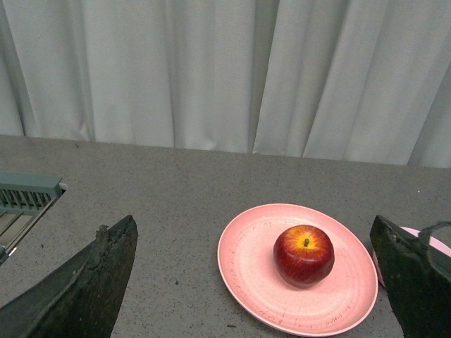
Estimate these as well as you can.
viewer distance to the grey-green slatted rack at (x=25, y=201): 59.7 cm
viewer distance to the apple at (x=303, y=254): 35.9 cm
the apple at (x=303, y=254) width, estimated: 7.9 cm
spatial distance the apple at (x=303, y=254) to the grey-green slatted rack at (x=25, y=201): 58.2 cm
